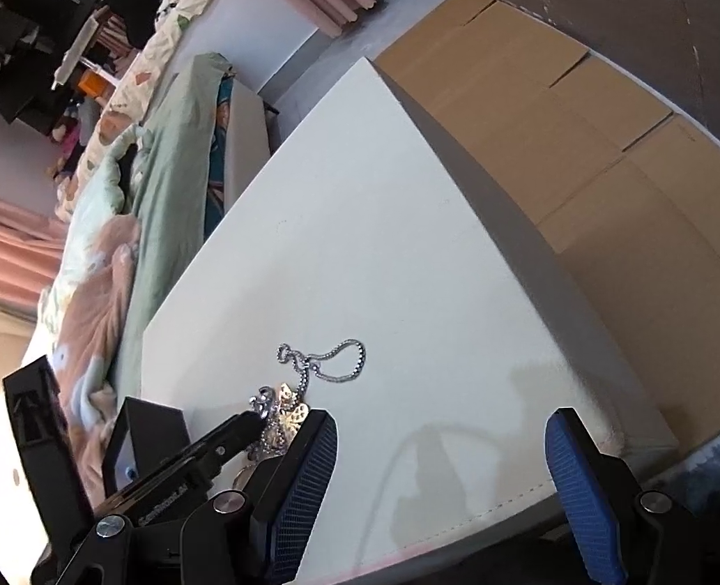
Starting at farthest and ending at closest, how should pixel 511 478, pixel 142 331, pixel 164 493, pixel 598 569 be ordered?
pixel 142 331, pixel 164 493, pixel 511 478, pixel 598 569

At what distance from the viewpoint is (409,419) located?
0.183 meters

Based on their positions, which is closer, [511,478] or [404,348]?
[511,478]

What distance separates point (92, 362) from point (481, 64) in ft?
3.306

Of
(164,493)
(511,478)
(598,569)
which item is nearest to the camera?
(598,569)

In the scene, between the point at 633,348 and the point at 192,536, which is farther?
the point at 633,348

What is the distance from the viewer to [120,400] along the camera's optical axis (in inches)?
21.83

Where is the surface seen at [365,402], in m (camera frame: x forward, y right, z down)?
(0.207, 0.002, 0.054)

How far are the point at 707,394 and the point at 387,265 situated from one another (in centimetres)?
46.7

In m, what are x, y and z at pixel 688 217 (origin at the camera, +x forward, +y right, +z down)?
(0.473, 0.460, -0.114)

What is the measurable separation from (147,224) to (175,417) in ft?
1.707

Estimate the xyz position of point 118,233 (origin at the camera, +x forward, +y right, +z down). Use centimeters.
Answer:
(80.1, -51.6, -12.6)

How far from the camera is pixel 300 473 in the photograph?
0.092 m

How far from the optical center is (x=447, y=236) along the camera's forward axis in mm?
201

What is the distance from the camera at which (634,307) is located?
0.502m

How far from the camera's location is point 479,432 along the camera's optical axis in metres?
0.155

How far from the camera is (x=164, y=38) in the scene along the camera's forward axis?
4.540 feet

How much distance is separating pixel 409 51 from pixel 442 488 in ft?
4.177

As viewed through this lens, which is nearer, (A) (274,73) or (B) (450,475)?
(B) (450,475)

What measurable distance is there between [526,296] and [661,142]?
1.981ft

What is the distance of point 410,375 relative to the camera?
0.628 ft

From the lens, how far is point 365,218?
25.4 cm

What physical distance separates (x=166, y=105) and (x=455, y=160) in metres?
1.345
